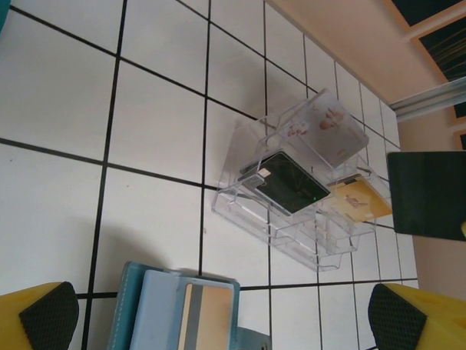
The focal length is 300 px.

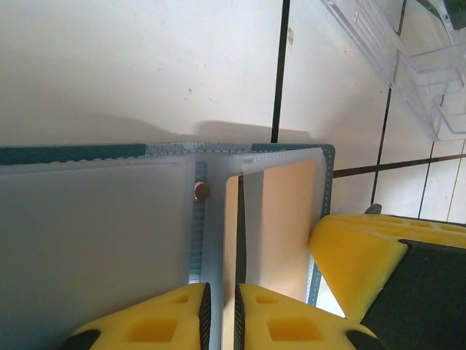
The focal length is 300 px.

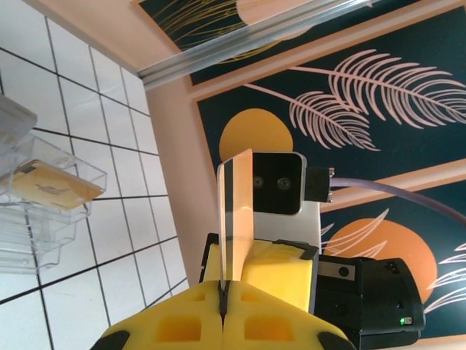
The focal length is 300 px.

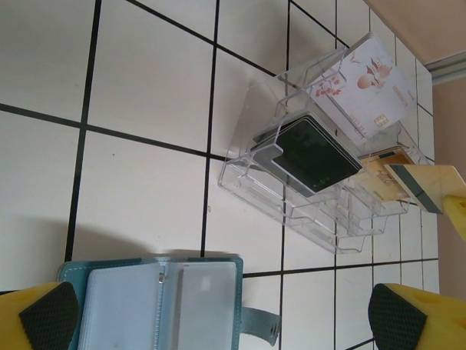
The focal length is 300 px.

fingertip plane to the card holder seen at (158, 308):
7.5 centimetres
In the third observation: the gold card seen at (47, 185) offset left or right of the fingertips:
left: 16.9 centimetres
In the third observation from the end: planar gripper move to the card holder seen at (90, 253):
left: 3.0 centimetres, up: 2.9 centimetres
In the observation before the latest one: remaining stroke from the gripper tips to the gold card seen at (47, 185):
19.4 centimetres
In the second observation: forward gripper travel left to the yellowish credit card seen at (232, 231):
0.9 centimetres
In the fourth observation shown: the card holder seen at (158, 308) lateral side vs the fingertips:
left
